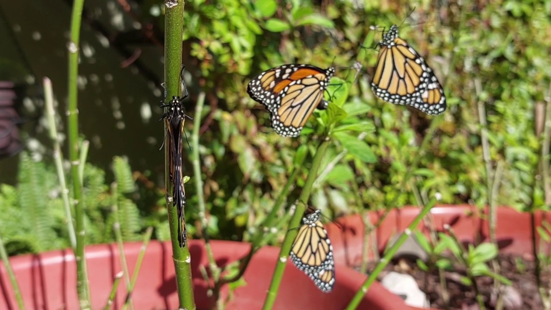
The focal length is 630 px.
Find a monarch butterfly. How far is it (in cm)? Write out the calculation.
Position in the image: (175, 155)
Edge pixels: (181, 246), (182, 68)
Size in the image = sqrt((182 - 181)^2 + (246 - 68)^2) = 178 px
True size: about 7.2 cm
Distance from the camera = focal length * true size / size in the image = 630 * 7.2 / 178 = 25.5 cm
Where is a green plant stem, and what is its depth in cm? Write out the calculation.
Position in the image: (201, 196)
Edge pixels: (199, 94), (219, 308)
Size in the image = sqrt((219 - 199)^2 + (308 - 94)^2) = 215 px
True size: about 14.9 cm
Distance from the camera = focal length * true size / size in the image = 630 * 14.9 / 215 = 43.7 cm
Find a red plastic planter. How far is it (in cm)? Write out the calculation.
Position in the image: (440, 215)
Edge pixels: (329, 234), (549, 221)
Size in the image = sqrt((549 - 329)^2 + (234 - 221)^2) = 220 px
True size: about 22.3 cm
Distance from the camera = focal length * true size / size in the image = 630 * 22.3 / 220 = 63.9 cm
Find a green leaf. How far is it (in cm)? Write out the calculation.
Position in the image: (356, 147)
Edge pixels: (335, 132), (376, 161)
Size in the image = sqrt((376 - 335)^2 + (161 - 132)^2) = 50 px
True size: about 2.8 cm
Distance from the camera = focal length * true size / size in the image = 630 * 2.8 / 50 = 35.3 cm
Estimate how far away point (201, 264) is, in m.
0.465
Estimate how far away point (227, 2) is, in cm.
54.5
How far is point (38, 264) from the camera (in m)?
0.442
